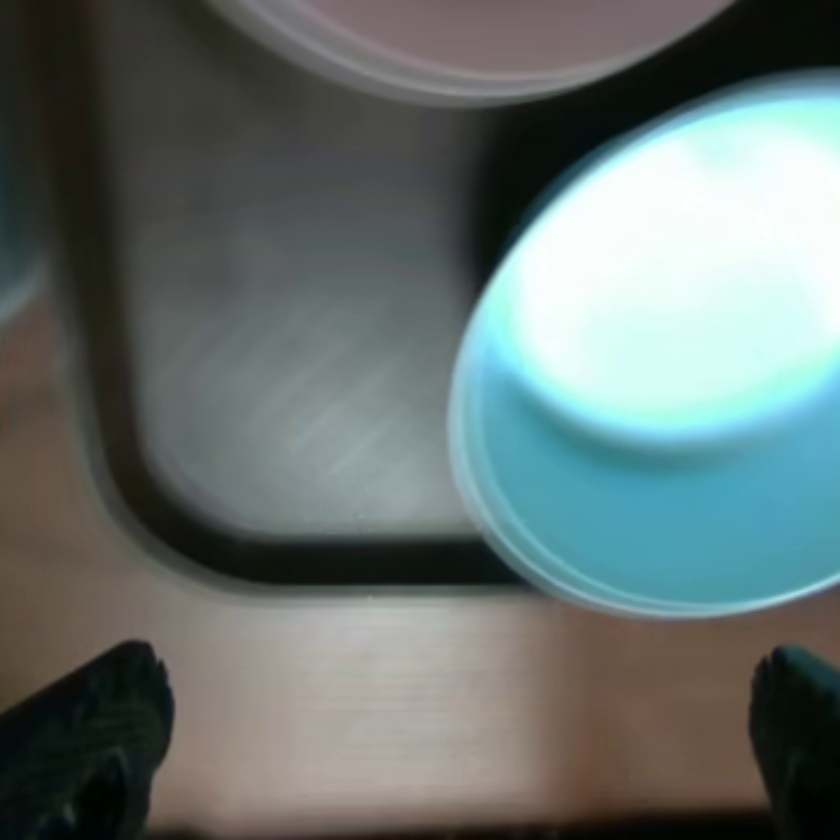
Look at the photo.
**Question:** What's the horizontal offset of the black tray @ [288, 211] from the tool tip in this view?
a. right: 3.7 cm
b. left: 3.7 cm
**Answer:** b. left: 3.7 cm

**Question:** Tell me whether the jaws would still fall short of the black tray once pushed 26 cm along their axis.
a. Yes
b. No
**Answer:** b. No

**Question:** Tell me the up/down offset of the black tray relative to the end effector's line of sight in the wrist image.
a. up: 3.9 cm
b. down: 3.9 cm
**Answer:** a. up: 3.9 cm

